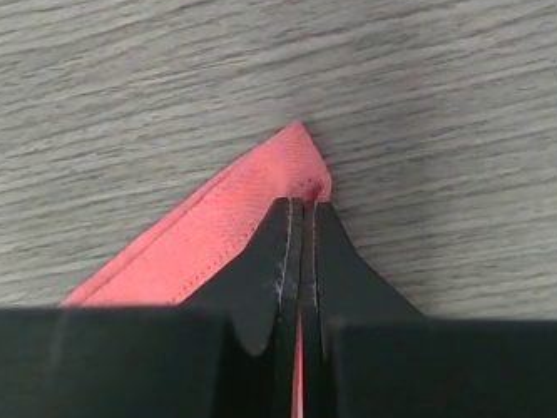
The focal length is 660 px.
How far away does the spot at pixel (432, 310) sit from the point where this was shot in cm?
Answer: 14.8 centimeters
How far away does the spot at pixel (318, 15) sit from the point where this was shot in cm?
Answer: 14.5 centimeters
How far away does the spot at pixel (393, 114) sit from the point where this was shot in cm?
Answer: 14.3 centimeters
How far away does the spot at pixel (323, 191) sit from the point where this was shot in cm?
Answer: 14.8 centimeters
How far away does the spot at pixel (387, 45) sit from the point where this was shot in cm?
Answer: 14.1 centimeters
How far away does the spot at pixel (301, 49) sit from the point where this was shot in cm?
Answer: 14.7 centimeters
What's the depth to the spot at pixel (168, 194) in cm?
Answer: 16.3 centimeters
